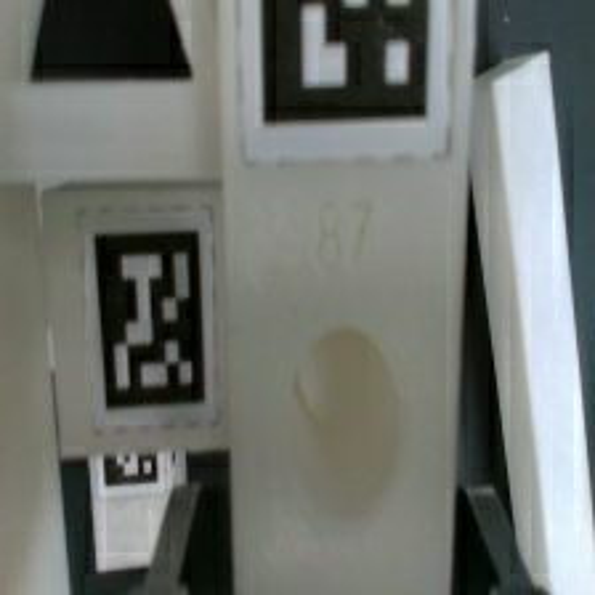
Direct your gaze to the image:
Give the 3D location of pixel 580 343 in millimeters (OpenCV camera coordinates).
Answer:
(129, 13, 194)

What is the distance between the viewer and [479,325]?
0.626 ft

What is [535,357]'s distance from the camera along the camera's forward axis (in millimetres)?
161

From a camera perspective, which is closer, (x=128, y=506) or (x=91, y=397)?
(x=91, y=397)

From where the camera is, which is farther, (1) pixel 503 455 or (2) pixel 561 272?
(1) pixel 503 455

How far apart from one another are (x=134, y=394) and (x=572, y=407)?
0.532 feet

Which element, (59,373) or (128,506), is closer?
(59,373)

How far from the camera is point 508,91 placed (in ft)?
0.487

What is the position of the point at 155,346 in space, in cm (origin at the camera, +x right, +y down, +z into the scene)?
(-2.8, 0.6, 8.0)

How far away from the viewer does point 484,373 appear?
19.4 cm

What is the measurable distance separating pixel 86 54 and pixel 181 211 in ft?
0.356

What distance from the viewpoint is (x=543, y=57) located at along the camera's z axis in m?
0.147

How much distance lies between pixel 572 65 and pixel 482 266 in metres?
0.060

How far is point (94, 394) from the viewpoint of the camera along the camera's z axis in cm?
8.1

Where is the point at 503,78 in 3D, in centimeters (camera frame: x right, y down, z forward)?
(7.1, -4.2, 14.8)

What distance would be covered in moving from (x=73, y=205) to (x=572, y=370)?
172 millimetres

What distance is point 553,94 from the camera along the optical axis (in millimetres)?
179

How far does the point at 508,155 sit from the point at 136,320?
5.17 inches

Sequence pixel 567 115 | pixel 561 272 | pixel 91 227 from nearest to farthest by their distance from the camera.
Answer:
pixel 91 227 < pixel 561 272 < pixel 567 115

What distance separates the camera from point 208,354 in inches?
3.19

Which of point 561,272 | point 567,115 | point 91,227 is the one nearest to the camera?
point 91,227

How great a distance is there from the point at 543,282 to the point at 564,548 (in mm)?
66

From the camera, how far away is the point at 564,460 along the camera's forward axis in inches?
6.60
